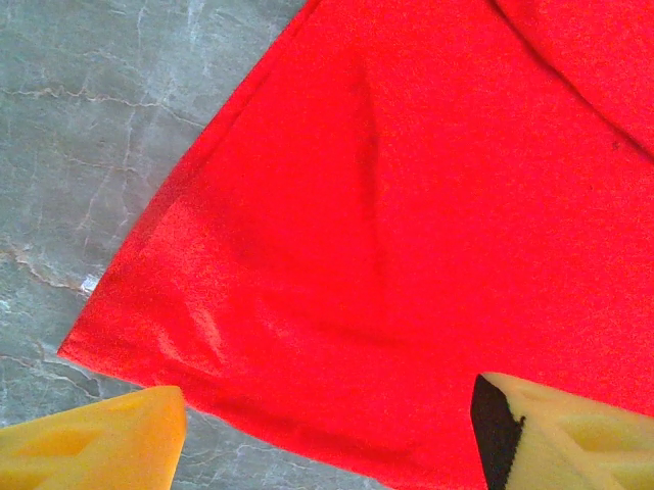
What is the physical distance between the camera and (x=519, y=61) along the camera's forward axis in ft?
0.51

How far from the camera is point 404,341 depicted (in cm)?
17.1

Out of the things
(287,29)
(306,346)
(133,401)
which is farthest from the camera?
(306,346)

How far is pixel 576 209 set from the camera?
0.17 metres

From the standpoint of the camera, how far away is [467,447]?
182 mm

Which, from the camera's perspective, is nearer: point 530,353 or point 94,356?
point 94,356

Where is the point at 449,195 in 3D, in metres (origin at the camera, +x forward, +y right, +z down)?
(0.163, 0.051, -0.020)

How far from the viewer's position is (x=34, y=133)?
134 mm

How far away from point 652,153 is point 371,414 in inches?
6.50

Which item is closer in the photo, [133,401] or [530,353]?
[133,401]

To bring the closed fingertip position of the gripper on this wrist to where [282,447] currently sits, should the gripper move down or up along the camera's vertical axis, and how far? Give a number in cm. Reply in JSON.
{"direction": "down", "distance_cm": 5.2}

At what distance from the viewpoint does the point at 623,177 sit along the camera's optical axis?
0.563ft

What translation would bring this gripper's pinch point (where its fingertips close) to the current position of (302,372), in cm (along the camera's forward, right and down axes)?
(7.3, -0.9, 1.8)

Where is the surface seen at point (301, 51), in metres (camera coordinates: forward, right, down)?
(0.143, -0.007, -0.069)

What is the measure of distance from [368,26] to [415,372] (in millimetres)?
140

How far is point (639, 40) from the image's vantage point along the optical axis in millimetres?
159

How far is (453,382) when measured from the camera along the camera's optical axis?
6.99 inches

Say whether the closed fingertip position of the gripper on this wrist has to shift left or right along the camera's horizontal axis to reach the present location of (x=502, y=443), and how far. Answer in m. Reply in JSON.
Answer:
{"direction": "right", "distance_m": 0.034}

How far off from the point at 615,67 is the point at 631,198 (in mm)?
56

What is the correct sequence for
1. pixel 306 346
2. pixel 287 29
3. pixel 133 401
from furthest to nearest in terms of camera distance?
pixel 306 346, pixel 287 29, pixel 133 401

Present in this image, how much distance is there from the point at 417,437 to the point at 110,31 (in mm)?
200

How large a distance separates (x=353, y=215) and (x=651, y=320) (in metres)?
0.16

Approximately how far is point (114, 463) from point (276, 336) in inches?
3.80

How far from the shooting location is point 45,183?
138 mm

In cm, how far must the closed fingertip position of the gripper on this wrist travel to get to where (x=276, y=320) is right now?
6.9

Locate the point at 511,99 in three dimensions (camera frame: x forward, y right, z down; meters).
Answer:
(0.158, 0.075, -0.058)

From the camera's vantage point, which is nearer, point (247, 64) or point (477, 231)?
point (247, 64)
